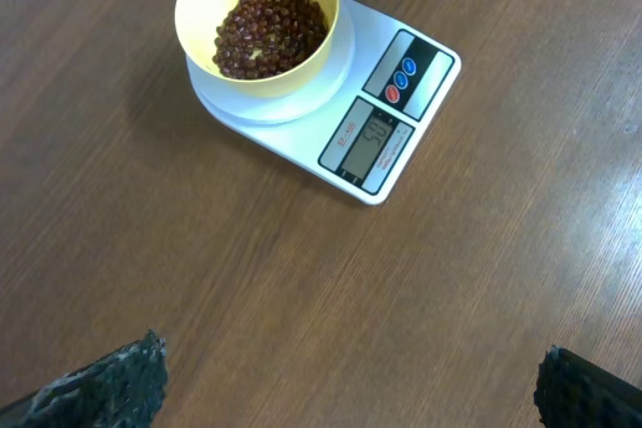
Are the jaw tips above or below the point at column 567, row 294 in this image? Below
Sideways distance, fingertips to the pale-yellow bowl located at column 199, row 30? Left: 12.2 cm
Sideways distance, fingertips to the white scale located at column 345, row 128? Left: 1.0 cm
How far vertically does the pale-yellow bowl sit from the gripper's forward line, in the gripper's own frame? Up: 7.1 cm
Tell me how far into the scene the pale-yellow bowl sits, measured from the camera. 30.8 cm
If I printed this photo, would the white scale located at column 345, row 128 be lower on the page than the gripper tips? No
